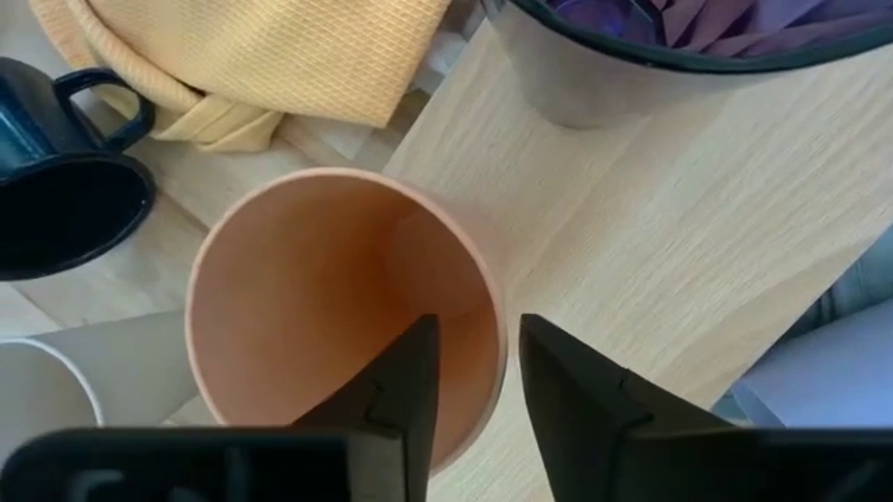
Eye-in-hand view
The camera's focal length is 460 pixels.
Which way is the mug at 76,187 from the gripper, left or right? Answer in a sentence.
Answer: Relative to my fingers, the mug at 76,187 is on my left.
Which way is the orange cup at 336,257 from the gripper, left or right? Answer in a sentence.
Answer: Relative to my fingers, the orange cup at 336,257 is on my left.
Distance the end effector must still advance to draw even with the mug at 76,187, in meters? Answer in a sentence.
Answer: Projected onto the approach axis, the distance from the fingertips to the mug at 76,187 comes to 0.17 m.
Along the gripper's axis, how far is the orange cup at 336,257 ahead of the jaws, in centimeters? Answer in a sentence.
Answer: Projected onto the approach axis, the distance from the fingertips to the orange cup at 336,257 comes to 6 cm.
